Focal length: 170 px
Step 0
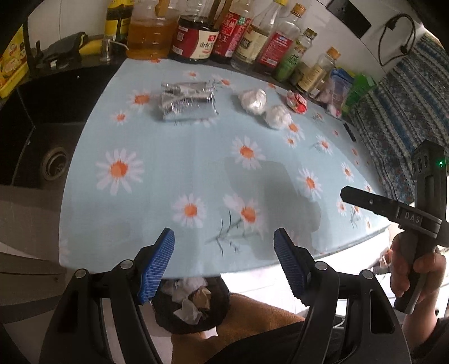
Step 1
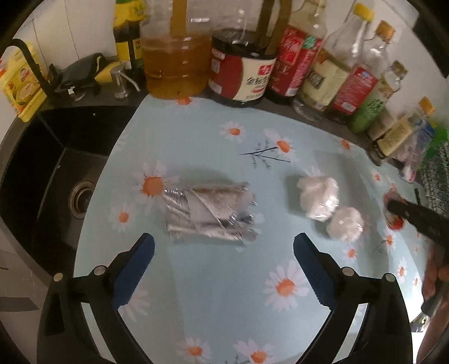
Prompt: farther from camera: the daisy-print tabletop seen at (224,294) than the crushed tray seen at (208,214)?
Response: yes

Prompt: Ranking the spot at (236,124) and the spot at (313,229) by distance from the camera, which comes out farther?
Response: the spot at (236,124)

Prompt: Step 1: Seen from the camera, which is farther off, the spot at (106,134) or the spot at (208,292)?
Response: the spot at (106,134)

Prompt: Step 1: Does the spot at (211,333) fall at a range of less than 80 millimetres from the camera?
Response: no

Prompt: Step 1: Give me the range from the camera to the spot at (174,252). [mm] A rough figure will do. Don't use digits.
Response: one hundred seventy millimetres

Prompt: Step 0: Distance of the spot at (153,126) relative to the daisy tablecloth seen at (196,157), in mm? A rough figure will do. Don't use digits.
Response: eighty millimetres

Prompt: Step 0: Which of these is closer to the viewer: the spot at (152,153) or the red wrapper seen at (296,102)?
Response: the spot at (152,153)

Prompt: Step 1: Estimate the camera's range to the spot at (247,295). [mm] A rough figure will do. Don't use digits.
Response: one hundred sixty millimetres

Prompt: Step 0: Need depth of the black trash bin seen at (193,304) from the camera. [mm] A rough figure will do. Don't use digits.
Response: four hundred sixty-nine millimetres

